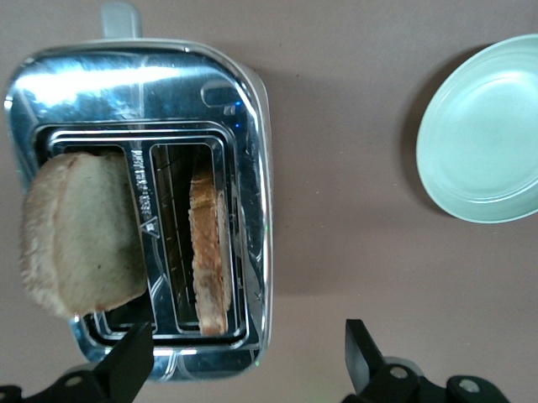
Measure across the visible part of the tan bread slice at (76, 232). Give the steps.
True size ≈ 9.4 cm
Opposite edges: (62, 154), (90, 311)
Size in the image = sqrt((90 - 62)^2 + (311 - 154)^2) = 159 px
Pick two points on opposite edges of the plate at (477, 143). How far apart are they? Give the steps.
True size ≈ 18.7 cm
Opposite edges: (477, 54), (477, 222)
Size in the image = 222 - 54 = 168 px
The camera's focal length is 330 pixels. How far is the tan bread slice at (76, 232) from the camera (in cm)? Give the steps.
Distance from the camera = focal length * true size / size in the image = 330 * 9.4 / 159 = 19.5 cm
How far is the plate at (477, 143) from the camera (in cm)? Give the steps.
Distance from the camera = focal length * true size / size in the image = 330 * 18.7 / 168 = 36.7 cm
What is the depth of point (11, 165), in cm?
37.8
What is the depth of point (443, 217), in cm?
40.5
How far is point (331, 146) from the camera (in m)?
0.373
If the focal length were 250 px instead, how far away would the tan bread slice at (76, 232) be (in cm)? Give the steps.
Distance from the camera = focal length * true size / size in the image = 250 * 9.4 / 159 = 14.8 cm
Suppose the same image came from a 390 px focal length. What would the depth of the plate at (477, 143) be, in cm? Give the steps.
Distance from the camera = focal length * true size / size in the image = 390 * 18.7 / 168 = 43.4 cm
